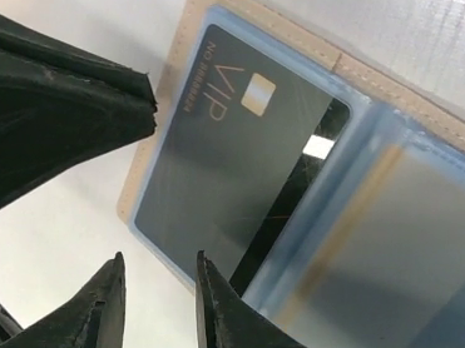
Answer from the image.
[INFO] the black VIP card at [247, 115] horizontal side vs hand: Right
